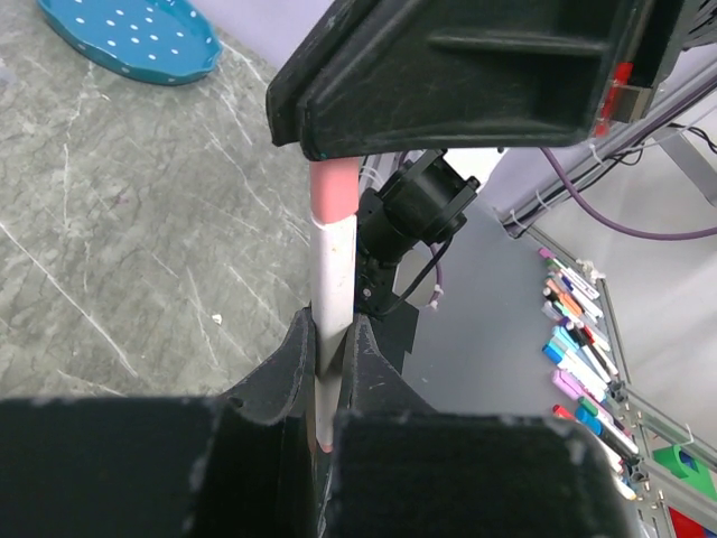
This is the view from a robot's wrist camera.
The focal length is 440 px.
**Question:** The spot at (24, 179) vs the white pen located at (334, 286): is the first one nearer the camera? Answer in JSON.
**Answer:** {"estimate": false}

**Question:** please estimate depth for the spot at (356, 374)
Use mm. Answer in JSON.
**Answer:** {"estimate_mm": 91}

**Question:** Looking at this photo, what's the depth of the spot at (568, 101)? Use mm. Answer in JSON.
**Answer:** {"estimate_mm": 109}

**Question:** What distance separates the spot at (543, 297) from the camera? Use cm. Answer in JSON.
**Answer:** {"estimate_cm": 72.0}

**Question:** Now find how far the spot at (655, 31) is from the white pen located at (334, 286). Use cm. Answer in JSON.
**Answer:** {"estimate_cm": 10.8}

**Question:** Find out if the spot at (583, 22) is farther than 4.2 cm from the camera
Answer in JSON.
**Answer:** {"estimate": true}

